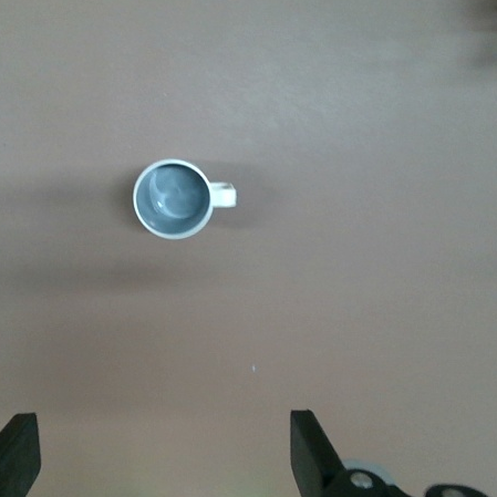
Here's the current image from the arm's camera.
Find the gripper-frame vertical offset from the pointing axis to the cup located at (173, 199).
up: 9.3 cm
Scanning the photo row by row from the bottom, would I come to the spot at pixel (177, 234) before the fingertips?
no
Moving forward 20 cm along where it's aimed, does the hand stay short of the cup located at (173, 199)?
yes
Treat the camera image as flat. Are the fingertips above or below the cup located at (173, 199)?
below
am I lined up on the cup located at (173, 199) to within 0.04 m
no
